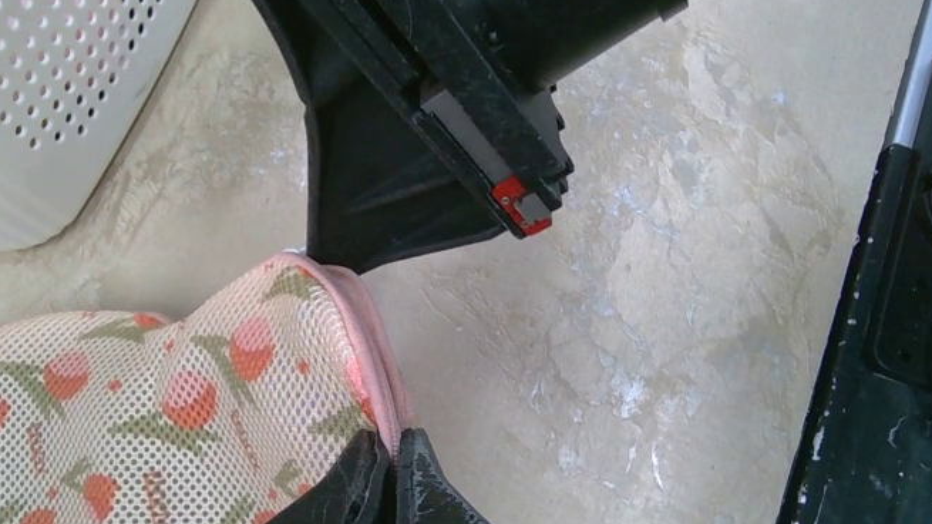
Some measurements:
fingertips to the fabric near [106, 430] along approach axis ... 5 centimetres
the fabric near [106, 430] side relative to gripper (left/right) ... left
